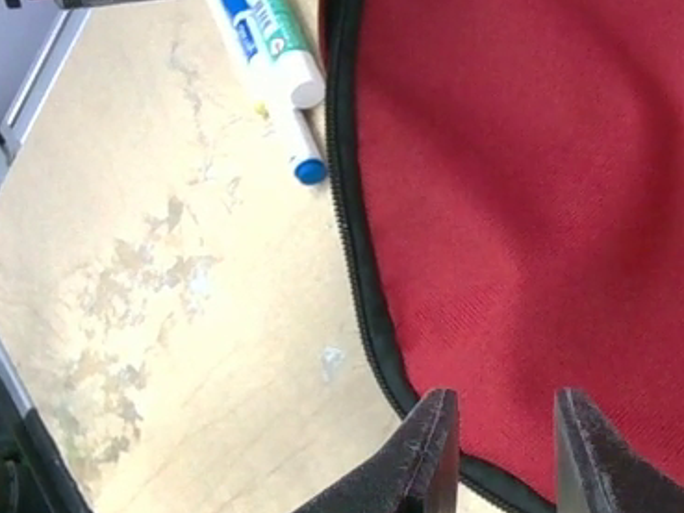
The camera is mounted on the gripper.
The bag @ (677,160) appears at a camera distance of 23.1 centimeters.
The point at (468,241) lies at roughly 22.7 centimeters from the camera.
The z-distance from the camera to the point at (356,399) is 37.0 centimeters.
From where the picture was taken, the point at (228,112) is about 47.1 centimeters away.
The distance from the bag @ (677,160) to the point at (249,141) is 27.0 centimeters.
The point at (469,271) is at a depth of 22.5 centimeters.
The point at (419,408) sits 12.8 centimeters from the camera.
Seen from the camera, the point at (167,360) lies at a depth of 46.9 centimeters.
